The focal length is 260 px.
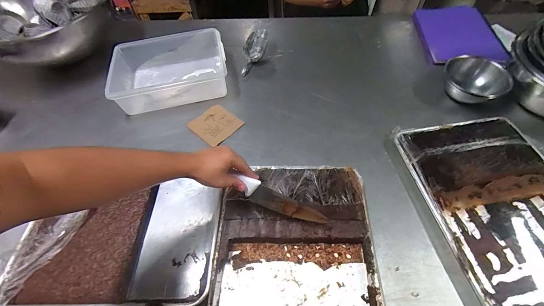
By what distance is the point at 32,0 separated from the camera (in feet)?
3.012

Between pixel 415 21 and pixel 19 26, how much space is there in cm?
151.0

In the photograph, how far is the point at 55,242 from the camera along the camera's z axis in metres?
0.556

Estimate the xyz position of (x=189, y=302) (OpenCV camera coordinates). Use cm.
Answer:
(-16.0, 29.0, 49.8)

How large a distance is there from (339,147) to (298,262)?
32.1cm

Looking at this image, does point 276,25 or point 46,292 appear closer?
point 46,292

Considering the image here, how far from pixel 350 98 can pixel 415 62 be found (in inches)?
12.35

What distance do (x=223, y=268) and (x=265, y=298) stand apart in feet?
0.345

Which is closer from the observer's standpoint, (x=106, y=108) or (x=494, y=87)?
(x=494, y=87)

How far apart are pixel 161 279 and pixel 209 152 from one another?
29.0 centimetres

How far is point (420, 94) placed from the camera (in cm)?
81.6

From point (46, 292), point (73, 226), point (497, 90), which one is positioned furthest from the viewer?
point (497, 90)

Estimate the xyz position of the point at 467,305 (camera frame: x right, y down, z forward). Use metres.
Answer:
(0.370, 0.289, 0.485)

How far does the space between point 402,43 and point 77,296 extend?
1.200 metres

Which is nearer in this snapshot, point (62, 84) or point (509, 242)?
point (509, 242)

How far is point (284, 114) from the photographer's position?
78.8 cm

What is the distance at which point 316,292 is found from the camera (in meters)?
0.514

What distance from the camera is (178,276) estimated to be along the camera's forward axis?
1.774 feet

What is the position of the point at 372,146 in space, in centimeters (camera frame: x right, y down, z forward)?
(27.2, -1.8, 69.3)

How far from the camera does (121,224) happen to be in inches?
23.07

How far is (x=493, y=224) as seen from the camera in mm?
562

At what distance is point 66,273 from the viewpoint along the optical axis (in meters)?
0.530

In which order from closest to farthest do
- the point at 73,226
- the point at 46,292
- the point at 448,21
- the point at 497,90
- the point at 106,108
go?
the point at 46,292 → the point at 73,226 → the point at 497,90 → the point at 106,108 → the point at 448,21
